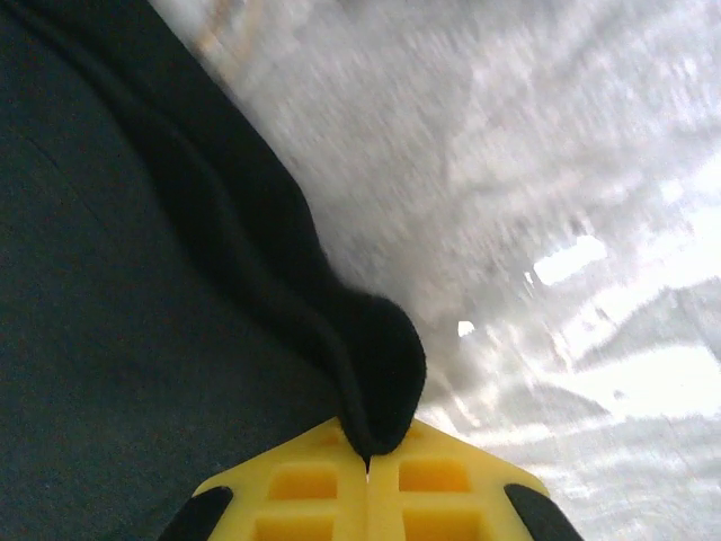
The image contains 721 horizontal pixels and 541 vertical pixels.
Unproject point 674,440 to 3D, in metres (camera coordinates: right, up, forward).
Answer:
(0.072, -0.039, 0.101)

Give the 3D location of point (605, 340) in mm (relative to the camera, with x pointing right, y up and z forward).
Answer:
(51, -15, 91)

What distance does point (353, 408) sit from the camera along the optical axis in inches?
3.34

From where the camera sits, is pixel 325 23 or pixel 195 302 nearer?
pixel 325 23

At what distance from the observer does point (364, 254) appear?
8.5 cm

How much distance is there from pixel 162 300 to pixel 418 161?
0.193 ft

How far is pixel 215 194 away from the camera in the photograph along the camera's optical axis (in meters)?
0.079

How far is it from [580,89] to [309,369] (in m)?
0.073

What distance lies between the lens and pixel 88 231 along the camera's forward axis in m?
0.086

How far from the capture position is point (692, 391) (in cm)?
9.5

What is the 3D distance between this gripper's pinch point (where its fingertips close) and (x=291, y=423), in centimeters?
1.8

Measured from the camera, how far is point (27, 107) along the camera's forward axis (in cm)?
7.8

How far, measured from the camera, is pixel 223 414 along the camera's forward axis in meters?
0.101

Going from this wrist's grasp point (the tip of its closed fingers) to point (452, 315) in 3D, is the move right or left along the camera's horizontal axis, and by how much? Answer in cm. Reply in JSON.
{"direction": "right", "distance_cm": 1.7}

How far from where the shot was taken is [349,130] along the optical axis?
76 mm

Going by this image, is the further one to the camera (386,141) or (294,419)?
(294,419)

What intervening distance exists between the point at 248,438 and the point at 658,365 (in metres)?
0.092

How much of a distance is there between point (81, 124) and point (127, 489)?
9.3cm

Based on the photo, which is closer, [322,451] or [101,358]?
[322,451]

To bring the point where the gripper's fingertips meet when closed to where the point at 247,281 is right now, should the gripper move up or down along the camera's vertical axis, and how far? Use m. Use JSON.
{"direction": "up", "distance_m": 0.033}

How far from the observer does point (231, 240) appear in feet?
0.272

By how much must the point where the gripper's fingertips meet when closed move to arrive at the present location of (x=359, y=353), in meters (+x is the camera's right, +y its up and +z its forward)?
(-0.001, 0.019, -0.004)

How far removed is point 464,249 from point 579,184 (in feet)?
0.076

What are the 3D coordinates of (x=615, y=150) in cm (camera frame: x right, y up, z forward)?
(4.4, 2.1, 7.6)

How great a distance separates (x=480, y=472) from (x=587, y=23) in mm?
72
